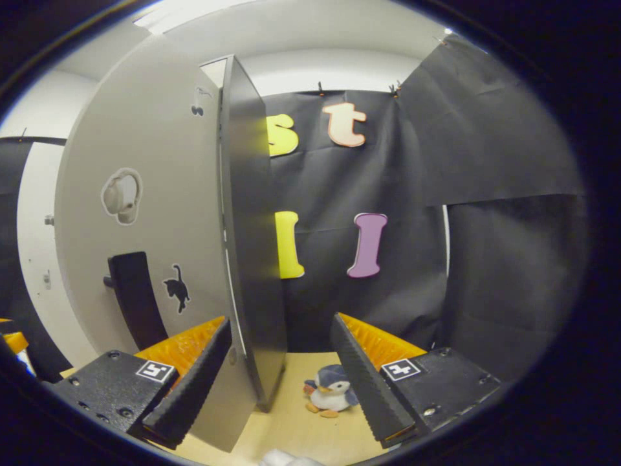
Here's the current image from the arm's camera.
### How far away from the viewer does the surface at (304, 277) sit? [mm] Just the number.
801

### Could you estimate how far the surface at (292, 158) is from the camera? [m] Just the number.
0.798

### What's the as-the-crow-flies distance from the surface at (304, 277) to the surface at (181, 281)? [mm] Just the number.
646

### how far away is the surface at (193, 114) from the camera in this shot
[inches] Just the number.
8.1

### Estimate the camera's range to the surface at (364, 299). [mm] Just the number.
805

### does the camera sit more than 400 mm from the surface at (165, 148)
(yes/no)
no

